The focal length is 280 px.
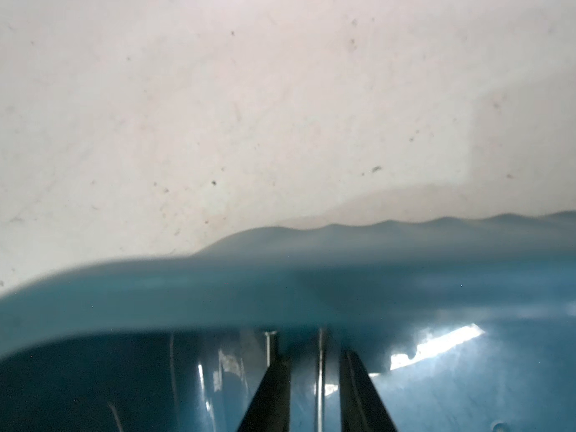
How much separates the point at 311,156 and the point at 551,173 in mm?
71

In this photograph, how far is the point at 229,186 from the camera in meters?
0.09

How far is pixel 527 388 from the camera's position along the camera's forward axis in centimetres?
8.6

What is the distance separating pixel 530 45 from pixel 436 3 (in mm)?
28

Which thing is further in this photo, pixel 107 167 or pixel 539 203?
pixel 107 167

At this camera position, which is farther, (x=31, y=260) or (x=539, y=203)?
(x=31, y=260)

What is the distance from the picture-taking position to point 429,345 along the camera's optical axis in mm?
89

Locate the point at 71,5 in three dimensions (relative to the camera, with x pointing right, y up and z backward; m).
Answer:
(-0.066, 0.060, -0.092)

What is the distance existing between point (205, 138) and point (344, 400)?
8.6 centimetres

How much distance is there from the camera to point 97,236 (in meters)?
0.11

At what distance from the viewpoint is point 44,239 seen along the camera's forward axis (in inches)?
4.35

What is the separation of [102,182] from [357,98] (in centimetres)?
8.9

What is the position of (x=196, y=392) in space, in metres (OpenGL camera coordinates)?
(-0.033, -0.061, -0.108)

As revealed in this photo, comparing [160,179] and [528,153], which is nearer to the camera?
[528,153]

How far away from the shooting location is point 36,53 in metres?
0.10

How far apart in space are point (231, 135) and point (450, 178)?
0.226 feet

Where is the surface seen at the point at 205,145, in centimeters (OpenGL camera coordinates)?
(-2.6, 2.1, -9.3)

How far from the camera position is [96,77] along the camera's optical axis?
9.5 cm

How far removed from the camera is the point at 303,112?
8.5 centimetres

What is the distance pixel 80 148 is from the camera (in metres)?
0.10
